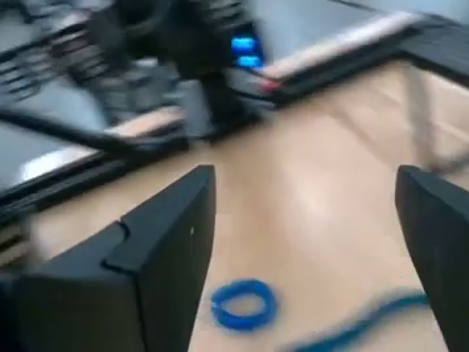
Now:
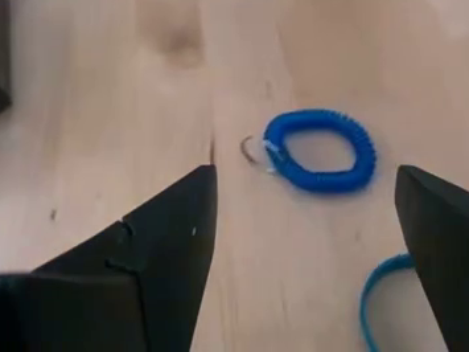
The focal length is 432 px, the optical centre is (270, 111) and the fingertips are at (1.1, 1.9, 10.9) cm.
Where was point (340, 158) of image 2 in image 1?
[256, 307]
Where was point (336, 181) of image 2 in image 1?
[254, 320]
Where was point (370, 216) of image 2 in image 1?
[280, 338]
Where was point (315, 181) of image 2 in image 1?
[241, 322]
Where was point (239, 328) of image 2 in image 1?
out of view
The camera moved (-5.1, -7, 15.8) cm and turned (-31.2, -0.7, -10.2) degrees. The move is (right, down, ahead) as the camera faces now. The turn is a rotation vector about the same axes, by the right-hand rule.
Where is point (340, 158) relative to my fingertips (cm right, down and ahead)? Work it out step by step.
In image 1: (256, 307)
Lens distortion: small
With the camera's turn undone = (256, 307) rotated by (31.2, 0.7, 10.2) degrees = (251, 56)
Disparity in y = 56 - 158 = -102 px
Pixels from centre = 56 - 111 = -55 px
Depth = (focal length · move down - pixels from centre · move ahead) / disparity = (432 · (-7) - (-55) · 15.8) / (-102) = (-3024 - (-869)) / (-102) = -2155 / (-102) = 21.1 cm
Right of the camera = (x - centre x) · depth / focal length = (340 - 270) · 21.1 / 432 = 3.4 cm
Down from the camera = (y - centre y) · depth / focal length = (158 - 111) · 21.1 / 432 = 2.3 cm
Offset = (right, down, depth) - fingertips = (3.4, 2.3, 21.1) - (1.1, 1.9, 10.9) = (2.3, 0.4, 10.2) cm
Between the fingers? no
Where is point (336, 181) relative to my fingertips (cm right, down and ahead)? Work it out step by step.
In image 1: (254, 320)
Lens distortion: small
With the camera's turn undone = (254, 320) rotated by (31.2, 0.7, 10.2) degrees = (247, 66)
Disparity in y = 66 - 181 = -115 px
Pixels from centre = 66 - 111 = -45 px
Depth = (focal length · move down - pixels from centre · move ahead) / disparity = (432 · (-7) - (-45) · 15.8) / (-115) = (-3024 - (-711)) / (-115) = -2313 / (-115) = 20.1 cm
Right of the camera = (x - centre x) · depth / focal length = (336 - 270) · 20.1 / 432 = 3.1 cm
Down from the camera = (y - centre y) · depth / focal length = (181 - 111) · 20.1 / 432 = 3.3 cm
Offset = (right, down, depth) - fingertips = (3.1, 3.3, 20.1) - (1.1, 1.9, 10.9) = (2.0, 1.4, 9.2) cm
Between the fingers? no
